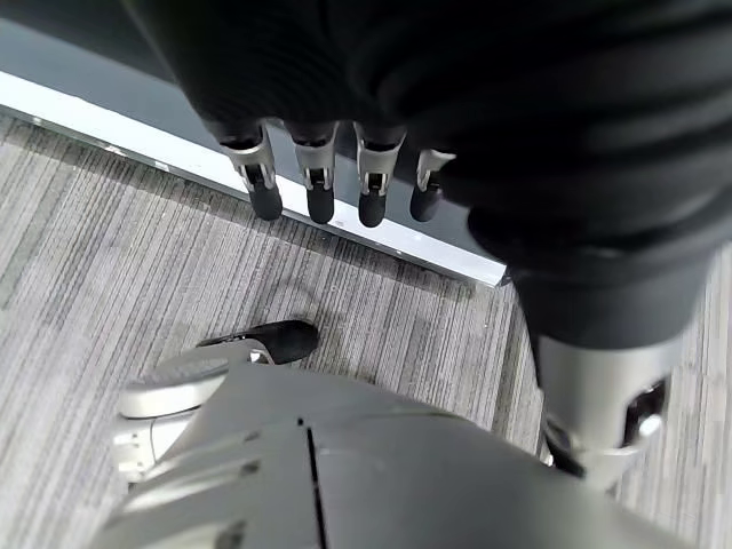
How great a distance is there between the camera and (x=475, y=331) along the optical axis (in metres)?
0.686

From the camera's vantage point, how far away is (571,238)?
4.8cm

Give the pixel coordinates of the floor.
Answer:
[103,262]

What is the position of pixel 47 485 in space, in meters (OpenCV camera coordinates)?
(-0.435, 0.254, 0.468)

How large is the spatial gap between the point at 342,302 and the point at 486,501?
1.796ft

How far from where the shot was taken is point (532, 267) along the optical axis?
5.3 centimetres

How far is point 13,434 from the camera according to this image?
1.530ft

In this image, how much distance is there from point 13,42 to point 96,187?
18.9 centimetres

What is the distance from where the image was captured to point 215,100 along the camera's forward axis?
0.088 metres

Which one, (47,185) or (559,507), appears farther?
(47,185)

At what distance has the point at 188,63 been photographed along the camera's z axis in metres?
0.073

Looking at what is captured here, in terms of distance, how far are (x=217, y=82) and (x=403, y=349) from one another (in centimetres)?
58.3

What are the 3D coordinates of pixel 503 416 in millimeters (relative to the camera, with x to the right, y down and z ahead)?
(246, 231, 675)

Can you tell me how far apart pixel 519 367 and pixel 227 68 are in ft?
2.393

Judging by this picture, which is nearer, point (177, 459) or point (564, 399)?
point (564, 399)

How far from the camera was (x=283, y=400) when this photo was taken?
0.474 feet

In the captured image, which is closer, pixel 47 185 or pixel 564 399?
pixel 564 399

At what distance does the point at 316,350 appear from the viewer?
0.592 metres
